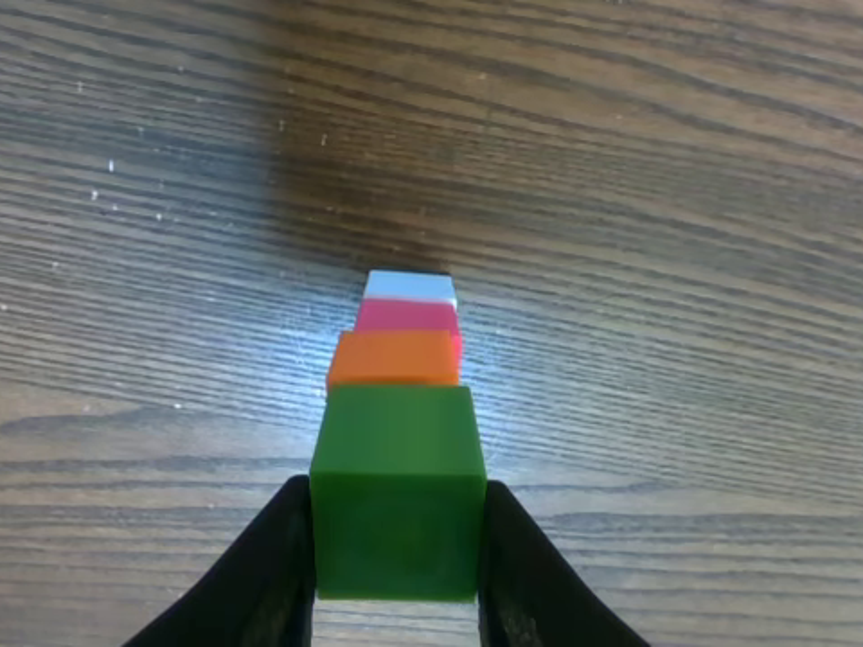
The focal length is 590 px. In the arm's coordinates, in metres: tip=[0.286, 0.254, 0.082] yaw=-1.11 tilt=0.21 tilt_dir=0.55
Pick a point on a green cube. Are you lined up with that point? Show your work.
Green cube: at (398, 504)
Spot straight below the gripper: (396, 510)
Offset right in the picture: about 0.001 m
Offset up in the picture: about 0.008 m
Picture right, in the arm's axes = (cos(yaw), sin(yaw)) = (cos(-1.11), sin(-1.11)) = (0.445, -0.896)
Picture up, in the arm's axes = (-sin(yaw), cos(yaw)) = (0.896, 0.445)
Move = offset right * picture right + offset up * picture up = 0.001 * (0.445, -0.896) + 0.008 * (0.896, 0.445) = (0.008, 0.003) m
New position = tip + move = (0.286, 0.254) + (0.008, 0.003) = (0.294, 0.257) m
Distance to move = sqrt(0.008^2 + 0.003^2) = 0.009 m
Lined up (within 0.02 m)? 0.009 < 0.02, so yes
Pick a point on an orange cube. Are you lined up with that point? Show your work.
Orange cube: at (396, 360)
Spot straight below the gripper: (396, 510)
Offset right in the picture: about -0.001 m
Offset up in the picture: about 0.018 m
Picture right, in the arm's axes = (cos(yaw), sin(yaw)) = (cos(-1.11), sin(-1.11)) = (0.445, -0.896)
Picture up, in the arm's axes = (-sin(yaw), cos(yaw)) = (0.896, 0.445)
Move = offset right * picture right + offset up * picture up = -0.001 * (0.445, -0.896) + 0.018 * (0.896, 0.445) = (0.016, 0.009) m
New position = tip + move = (0.286, 0.254) + (0.016, 0.009) = (0.302, 0.263) m
Distance to move = sqrt(0.016^2 + 0.009^2) = 0.018 m
Lined up (within 0.02 m)? 0.018 < 0.02, so yes
